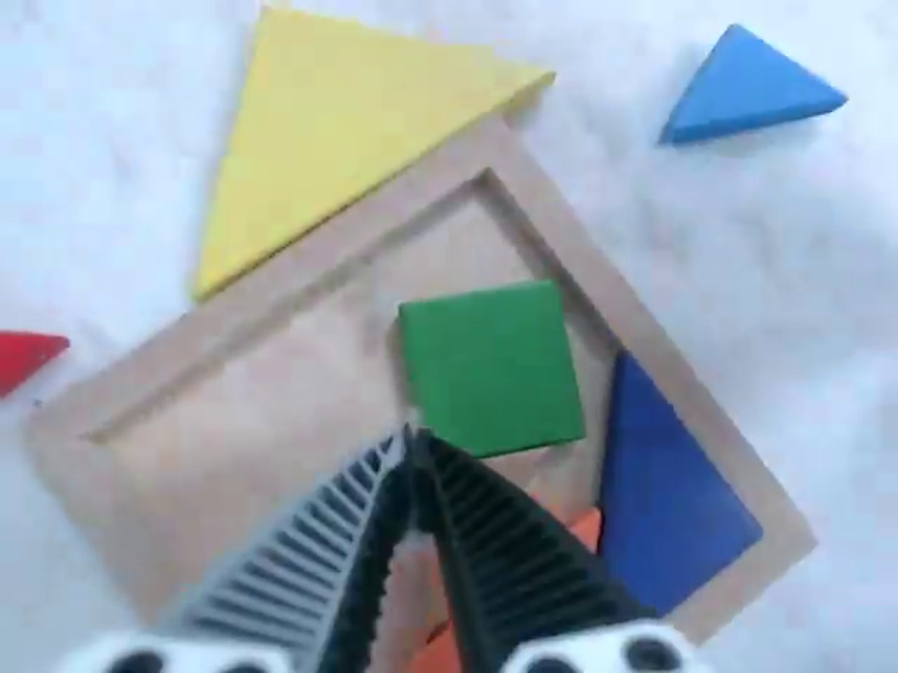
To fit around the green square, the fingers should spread 0.035 metres.
